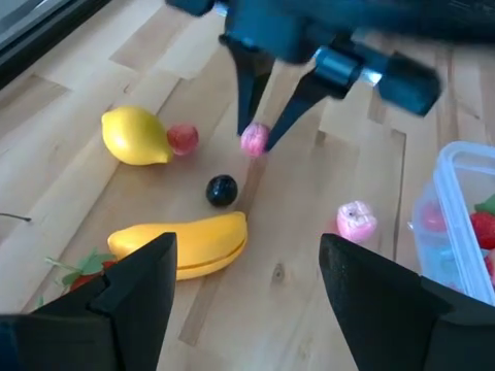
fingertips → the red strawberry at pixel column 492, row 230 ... 24.6 centimetres
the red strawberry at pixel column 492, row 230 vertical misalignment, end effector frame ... down by 6.1 centimetres
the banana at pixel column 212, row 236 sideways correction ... left by 1.5 centimetres
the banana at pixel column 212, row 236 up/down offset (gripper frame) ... down by 4.6 centimetres
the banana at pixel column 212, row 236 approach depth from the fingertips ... 9.4 centimetres
